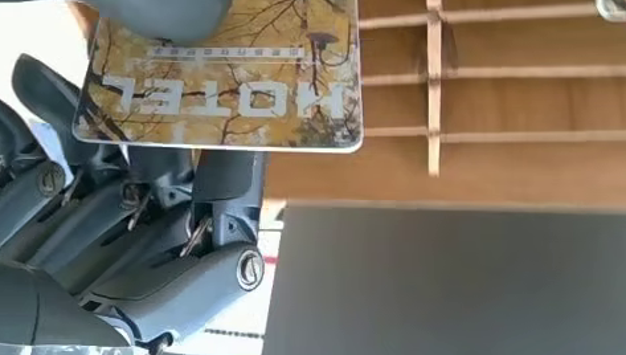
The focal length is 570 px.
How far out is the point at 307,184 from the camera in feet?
0.750

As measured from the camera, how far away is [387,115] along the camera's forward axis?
0.198 meters

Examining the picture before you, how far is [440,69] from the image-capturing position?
171 millimetres

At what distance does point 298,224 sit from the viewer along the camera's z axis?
0.313 meters

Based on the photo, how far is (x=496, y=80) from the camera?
0.628 feet

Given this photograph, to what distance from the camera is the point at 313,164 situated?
22.9 centimetres
